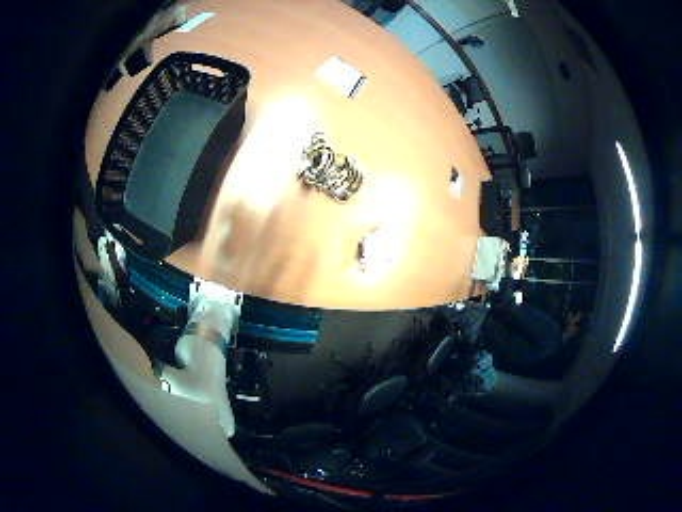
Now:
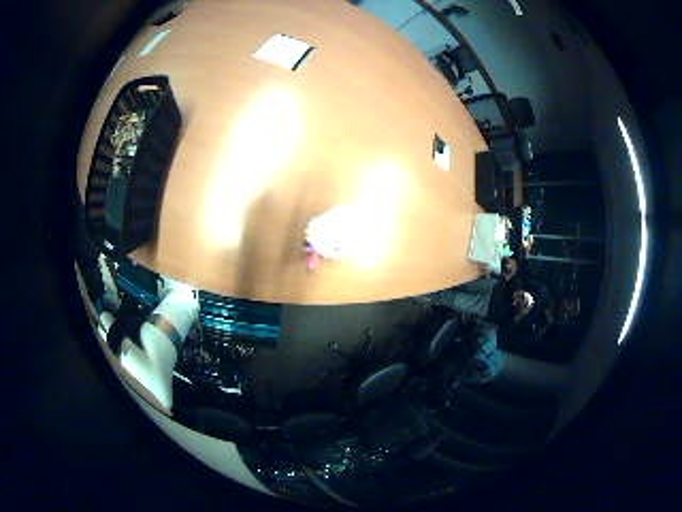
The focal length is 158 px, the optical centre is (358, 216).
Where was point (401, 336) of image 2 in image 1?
[399, 351]
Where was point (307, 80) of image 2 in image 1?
[359, 108]
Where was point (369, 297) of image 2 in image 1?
[394, 306]
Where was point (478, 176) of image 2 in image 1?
[483, 203]
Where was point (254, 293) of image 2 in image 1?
[303, 299]
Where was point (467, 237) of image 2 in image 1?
[471, 257]
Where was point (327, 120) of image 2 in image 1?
[374, 149]
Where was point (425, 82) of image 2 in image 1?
[444, 116]
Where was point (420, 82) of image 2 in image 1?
[441, 116]
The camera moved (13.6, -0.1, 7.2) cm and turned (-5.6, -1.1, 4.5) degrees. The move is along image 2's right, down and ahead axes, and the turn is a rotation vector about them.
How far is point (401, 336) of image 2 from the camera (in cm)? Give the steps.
Same point in image 1: (399, 351)
Lens distortion: too large to triangulate
Depth by eye ≈ 172.5 cm
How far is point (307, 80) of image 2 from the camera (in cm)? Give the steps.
Same point in image 1: (359, 108)
Lens distortion: too large to triangulate
Depth by eye ≈ 36.6 cm
